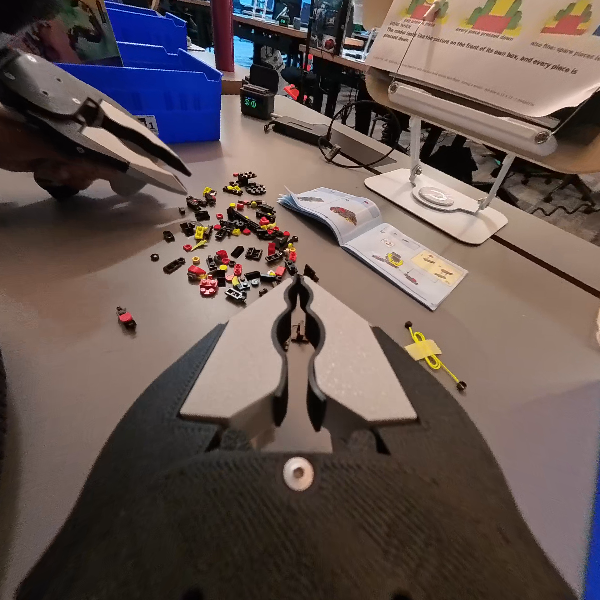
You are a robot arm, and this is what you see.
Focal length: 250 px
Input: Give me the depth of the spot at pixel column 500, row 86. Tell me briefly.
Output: Estimated at 28.2 cm.
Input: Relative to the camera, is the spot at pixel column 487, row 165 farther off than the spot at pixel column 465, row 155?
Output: yes
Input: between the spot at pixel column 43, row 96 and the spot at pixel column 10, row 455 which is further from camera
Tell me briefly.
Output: That's the spot at pixel column 43, row 96.
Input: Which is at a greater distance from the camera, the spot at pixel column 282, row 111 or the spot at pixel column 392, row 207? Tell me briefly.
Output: The spot at pixel column 282, row 111 sits farther back.
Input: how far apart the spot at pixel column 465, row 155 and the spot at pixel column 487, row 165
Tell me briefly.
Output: My estimate is 99.1 cm.
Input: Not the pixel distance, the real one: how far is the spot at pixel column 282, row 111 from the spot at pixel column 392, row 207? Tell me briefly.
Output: Approximately 51.4 cm.
